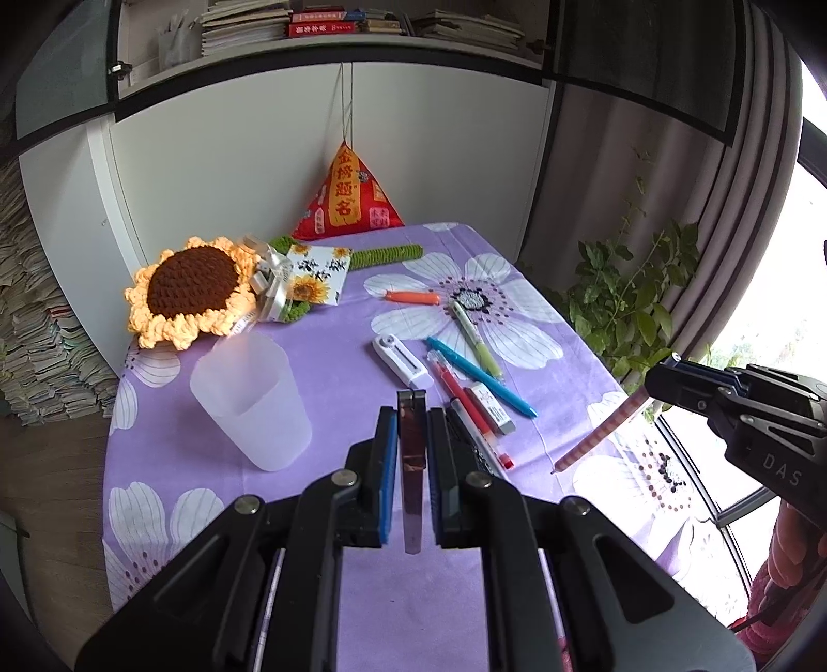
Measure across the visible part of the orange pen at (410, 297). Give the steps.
Physical span ≈ 7.3 cm
Opposite edges: (383, 297), (442, 298)
Span in pixels = sqrt((442 - 383)^2 + (298 - 297)^2) = 59 px
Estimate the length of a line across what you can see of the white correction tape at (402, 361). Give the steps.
Physical span ≈ 7.4 cm
Opposite edges: (378, 335), (427, 389)
Span in pixels = sqrt((427 - 378)^2 + (389 - 335)^2) = 73 px
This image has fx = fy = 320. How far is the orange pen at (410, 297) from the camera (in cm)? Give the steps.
Distance = focal length * physical span / span in pixels = 320 * 7.3 / 59 = 39.6 cm
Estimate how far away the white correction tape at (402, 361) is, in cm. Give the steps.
Distance = focal length * physical span / span in pixels = 320 * 7.4 / 73 = 32.4 cm
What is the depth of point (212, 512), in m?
0.194
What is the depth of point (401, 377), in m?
0.306
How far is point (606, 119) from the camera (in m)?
0.561
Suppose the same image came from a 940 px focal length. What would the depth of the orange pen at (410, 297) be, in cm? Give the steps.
Distance = focal length * physical span / span in pixels = 940 * 7.3 / 59 = 116.3 cm
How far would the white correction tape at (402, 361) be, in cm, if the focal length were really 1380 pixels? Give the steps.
Distance = focal length * physical span / span in pixels = 1380 * 7.4 / 73 = 139.9 cm
